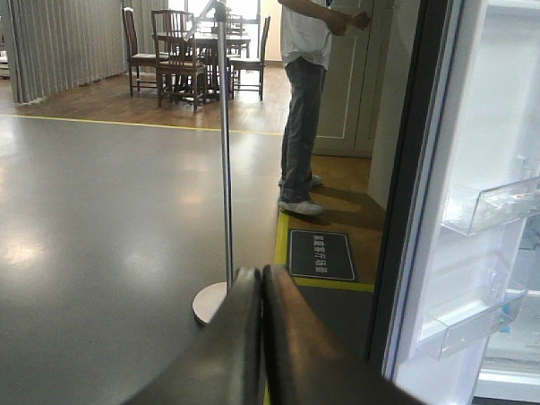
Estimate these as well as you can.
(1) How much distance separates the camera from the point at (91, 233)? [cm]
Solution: 214.9 cm
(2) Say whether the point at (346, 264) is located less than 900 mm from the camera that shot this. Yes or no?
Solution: No
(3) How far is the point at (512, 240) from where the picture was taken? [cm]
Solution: 99.2 cm
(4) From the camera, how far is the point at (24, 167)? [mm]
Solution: 2937 mm
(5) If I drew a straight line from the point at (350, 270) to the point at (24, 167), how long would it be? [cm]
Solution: 228.1 cm
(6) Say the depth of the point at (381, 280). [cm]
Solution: 89.2 cm
